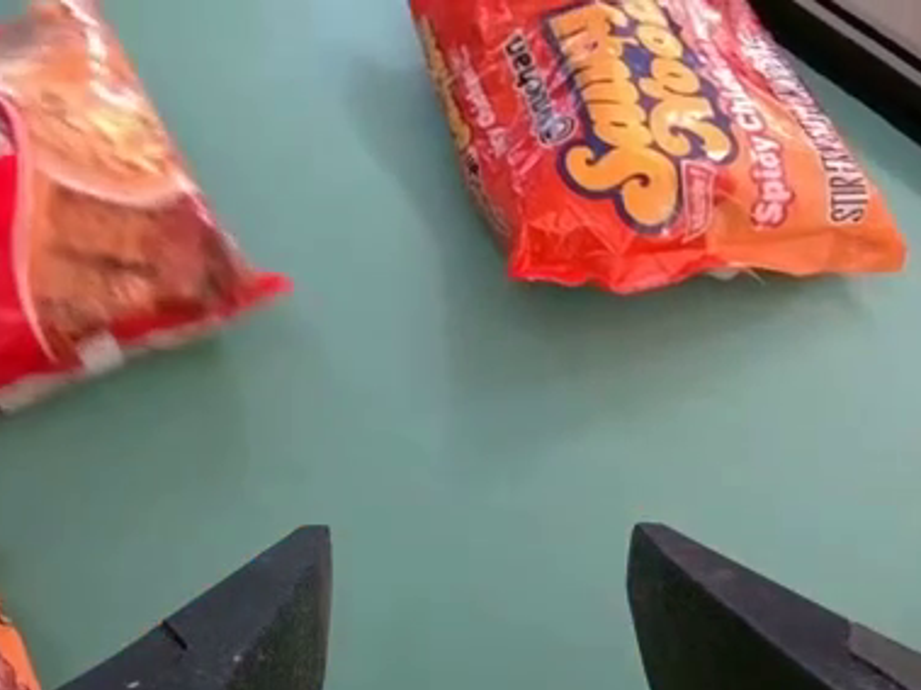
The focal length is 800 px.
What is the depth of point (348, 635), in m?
0.181
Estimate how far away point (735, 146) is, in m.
0.221
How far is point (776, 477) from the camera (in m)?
0.211
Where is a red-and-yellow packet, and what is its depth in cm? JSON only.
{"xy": [659, 161], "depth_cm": 21.3}
